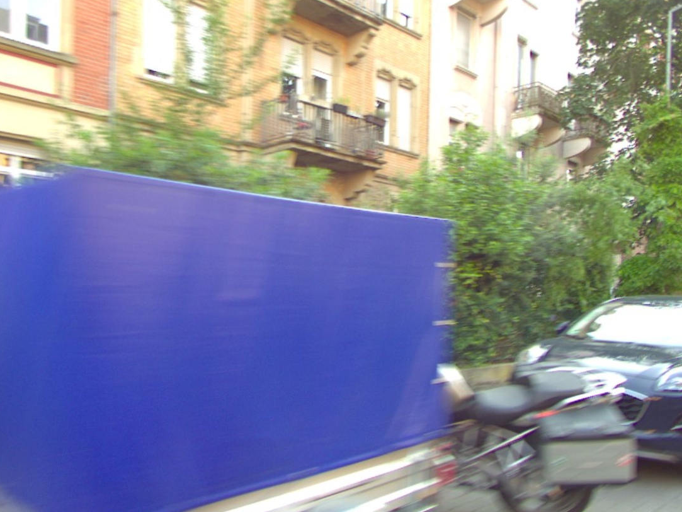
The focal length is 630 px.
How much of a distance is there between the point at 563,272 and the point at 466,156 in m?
3.63

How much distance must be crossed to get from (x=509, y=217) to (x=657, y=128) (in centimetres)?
920

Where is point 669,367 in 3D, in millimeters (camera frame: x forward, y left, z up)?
(5638, -2666, -909)

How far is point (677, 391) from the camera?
5461 millimetres

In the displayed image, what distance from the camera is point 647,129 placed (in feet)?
56.1

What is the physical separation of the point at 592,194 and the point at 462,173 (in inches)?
139

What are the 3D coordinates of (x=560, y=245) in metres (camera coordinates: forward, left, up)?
(12.45, -3.98, 0.14)

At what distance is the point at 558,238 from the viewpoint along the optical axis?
12.0m

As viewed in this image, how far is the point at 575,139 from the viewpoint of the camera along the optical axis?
89.0 ft

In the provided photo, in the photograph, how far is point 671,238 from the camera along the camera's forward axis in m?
16.0

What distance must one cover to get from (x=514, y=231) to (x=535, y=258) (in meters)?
2.48

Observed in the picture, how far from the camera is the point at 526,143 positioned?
25533 millimetres

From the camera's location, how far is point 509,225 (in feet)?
32.8

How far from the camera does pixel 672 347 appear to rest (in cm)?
618

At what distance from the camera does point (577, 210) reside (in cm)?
1312

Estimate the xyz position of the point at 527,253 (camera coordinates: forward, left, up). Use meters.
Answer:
(11.82, -3.23, 0.00)

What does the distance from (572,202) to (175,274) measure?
12393 mm
